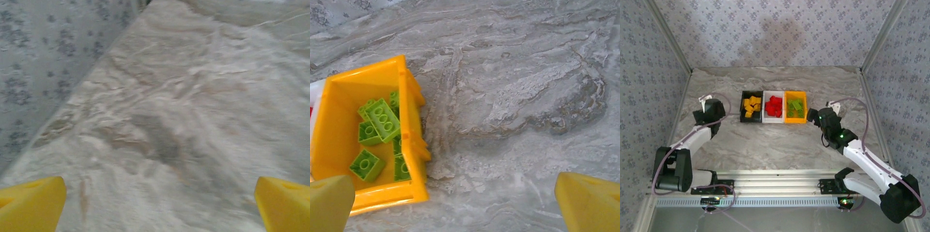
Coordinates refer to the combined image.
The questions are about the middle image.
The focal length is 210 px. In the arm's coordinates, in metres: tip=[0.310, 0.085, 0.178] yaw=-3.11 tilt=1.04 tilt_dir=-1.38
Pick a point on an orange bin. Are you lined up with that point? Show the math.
Orange bin: at (407, 116)
Where the gripper would land if lowered straight down: (493, 215)
Gap right in the image ≈ -0.073 m
Gap up in the image ≈ 0.092 m
Image right, in the arm's axes = (cos(yaw), sin(yaw)) = (cos(-3.11), sin(-3.11)) = (-1.000, -0.032)
Image up, in the arm's axes = (-sin(yaw), cos(yaw)) = (0.032, -1.000)
Move = gap right × image right + gap up × image up = -0.073 × (-1.000, -0.032) + 0.092 × (0.032, -1.000) = (0.076, -0.090) m
New position = tip + move = (0.310, 0.085) + (0.076, -0.090) = (0.386, -0.005) m
Distance to move = √(0.076² + (-0.090)²) = 0.118 m
Lined up (within 0.02 m)? 0.118 ≥ 0.02, so no
